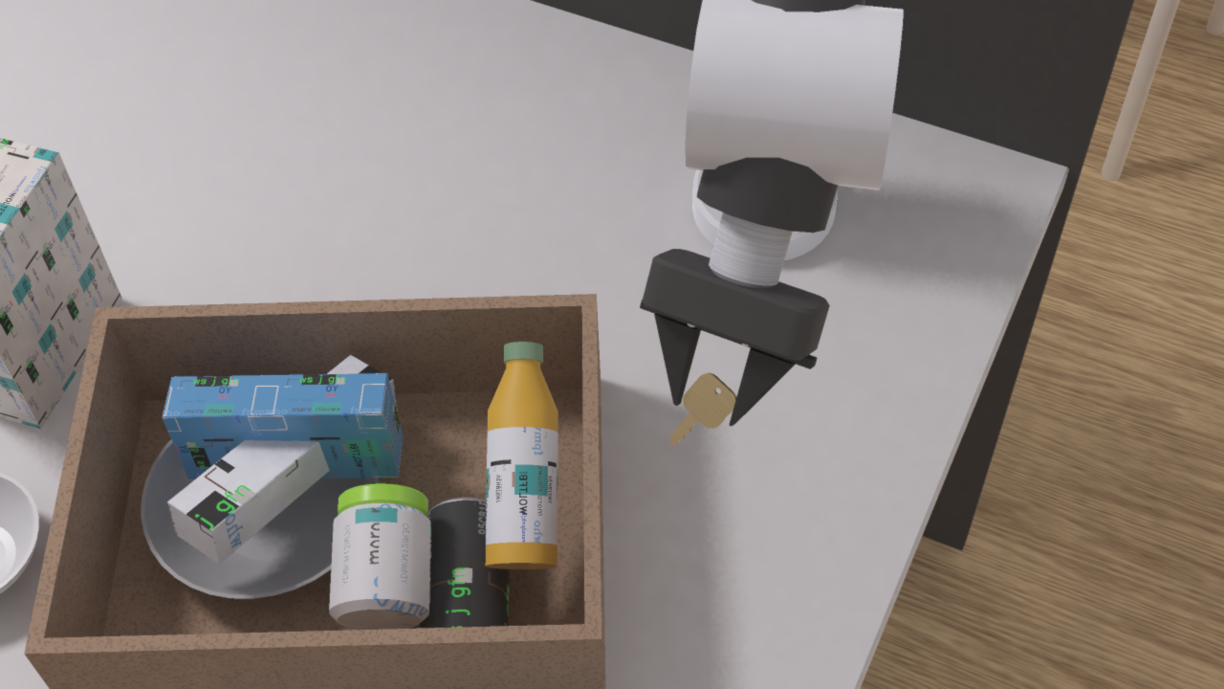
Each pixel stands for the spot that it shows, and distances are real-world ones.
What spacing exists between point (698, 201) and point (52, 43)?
2.270 ft

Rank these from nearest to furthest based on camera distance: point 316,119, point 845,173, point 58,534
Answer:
1. point 845,173
2. point 58,534
3. point 316,119

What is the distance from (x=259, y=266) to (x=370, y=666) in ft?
1.524

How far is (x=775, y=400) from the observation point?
1395 millimetres

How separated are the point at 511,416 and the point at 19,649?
427 millimetres

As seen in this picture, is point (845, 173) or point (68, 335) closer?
point (845, 173)

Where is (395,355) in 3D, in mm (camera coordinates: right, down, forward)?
(-178, 9, 1358)

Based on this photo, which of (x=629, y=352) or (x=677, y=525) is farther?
(x=629, y=352)

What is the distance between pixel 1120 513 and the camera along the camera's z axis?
84.97 inches

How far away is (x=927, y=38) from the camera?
1494 mm

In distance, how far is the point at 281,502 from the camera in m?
1.260

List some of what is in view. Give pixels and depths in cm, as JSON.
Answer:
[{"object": "box", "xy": [287, 414], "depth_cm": 124.0}, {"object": "jar", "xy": [381, 558], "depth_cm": 118.7}]

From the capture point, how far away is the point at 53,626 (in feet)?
3.831

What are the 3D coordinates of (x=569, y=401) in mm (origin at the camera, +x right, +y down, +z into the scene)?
(-36, 48, 1395)

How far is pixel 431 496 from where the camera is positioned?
1344mm

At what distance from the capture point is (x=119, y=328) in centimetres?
132.1

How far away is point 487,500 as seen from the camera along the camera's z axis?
4.030ft

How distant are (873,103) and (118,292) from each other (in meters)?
0.833
